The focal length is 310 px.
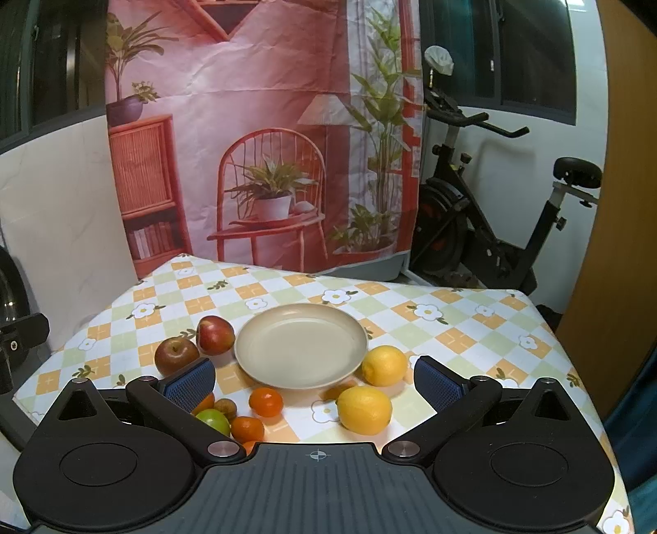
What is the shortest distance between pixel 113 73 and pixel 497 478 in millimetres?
1093

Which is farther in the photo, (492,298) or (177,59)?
(177,59)

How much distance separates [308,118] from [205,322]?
0.867m

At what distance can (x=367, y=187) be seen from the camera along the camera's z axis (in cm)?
123.5

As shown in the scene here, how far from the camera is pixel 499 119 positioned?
1.164 meters

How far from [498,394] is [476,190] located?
5.545 ft

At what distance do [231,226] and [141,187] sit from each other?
0.354m

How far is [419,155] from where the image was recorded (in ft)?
4.177

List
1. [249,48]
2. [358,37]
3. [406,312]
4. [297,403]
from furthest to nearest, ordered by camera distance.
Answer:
1. [358,37]
2. [249,48]
3. [406,312]
4. [297,403]

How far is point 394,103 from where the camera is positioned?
1.098 metres

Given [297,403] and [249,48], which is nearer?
[297,403]

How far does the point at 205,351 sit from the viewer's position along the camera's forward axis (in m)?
0.430

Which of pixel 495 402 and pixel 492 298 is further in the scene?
pixel 492 298

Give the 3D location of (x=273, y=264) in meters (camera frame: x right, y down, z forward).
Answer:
(-0.160, -0.090, 1.194)

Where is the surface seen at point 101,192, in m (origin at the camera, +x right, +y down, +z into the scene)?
(-0.865, -0.388, 0.986)

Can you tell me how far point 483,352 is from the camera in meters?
0.442

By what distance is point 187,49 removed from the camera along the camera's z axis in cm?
68.1

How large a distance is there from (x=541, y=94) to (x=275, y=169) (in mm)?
1384

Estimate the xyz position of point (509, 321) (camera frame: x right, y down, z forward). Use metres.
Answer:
(0.381, 0.067, 0.509)

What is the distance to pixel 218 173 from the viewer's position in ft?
3.069

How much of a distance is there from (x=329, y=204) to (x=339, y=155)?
0.204 metres

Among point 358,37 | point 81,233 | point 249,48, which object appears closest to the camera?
point 249,48

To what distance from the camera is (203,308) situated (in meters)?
0.572
